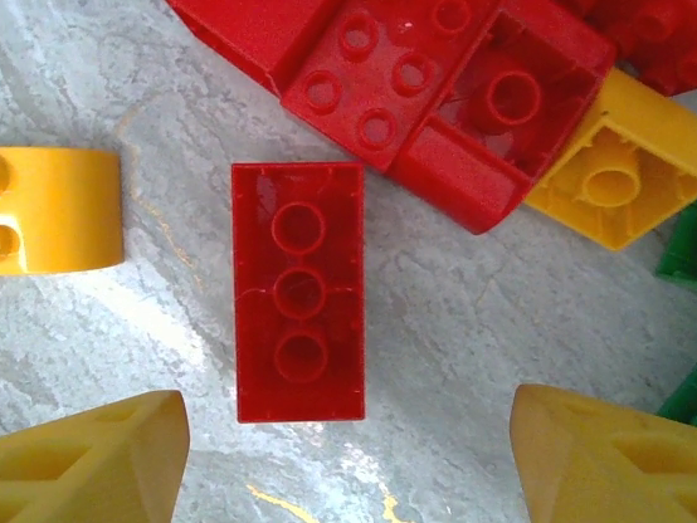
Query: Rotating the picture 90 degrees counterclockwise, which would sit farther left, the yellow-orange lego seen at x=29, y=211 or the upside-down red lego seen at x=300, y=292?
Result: the yellow-orange lego
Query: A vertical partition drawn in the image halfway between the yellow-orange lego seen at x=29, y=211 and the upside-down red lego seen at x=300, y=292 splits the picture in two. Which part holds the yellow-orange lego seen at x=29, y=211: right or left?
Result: left
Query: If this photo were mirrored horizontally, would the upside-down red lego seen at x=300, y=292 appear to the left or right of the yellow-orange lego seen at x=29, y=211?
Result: left
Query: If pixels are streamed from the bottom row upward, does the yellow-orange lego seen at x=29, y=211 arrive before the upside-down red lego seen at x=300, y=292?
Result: no
